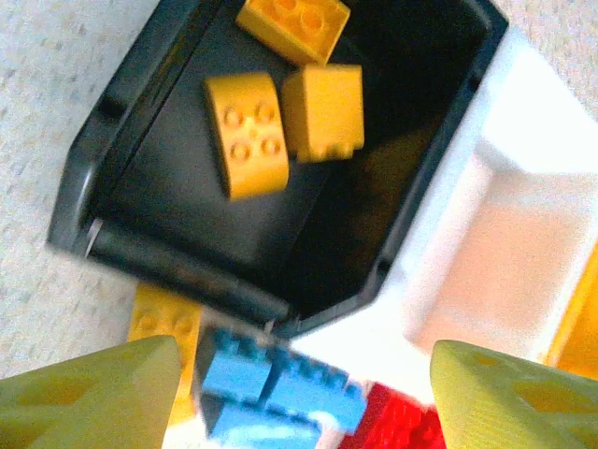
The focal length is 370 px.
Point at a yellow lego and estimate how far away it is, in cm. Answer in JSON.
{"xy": [244, 100], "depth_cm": 17.4}
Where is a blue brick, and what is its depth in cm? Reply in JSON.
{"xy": [234, 365], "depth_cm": 18.1}
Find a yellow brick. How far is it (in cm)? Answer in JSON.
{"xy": [322, 97], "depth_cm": 17.7}
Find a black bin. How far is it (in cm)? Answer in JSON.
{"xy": [291, 259], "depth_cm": 20.7}
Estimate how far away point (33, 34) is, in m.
0.16
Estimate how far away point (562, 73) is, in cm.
29.0
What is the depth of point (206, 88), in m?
0.18
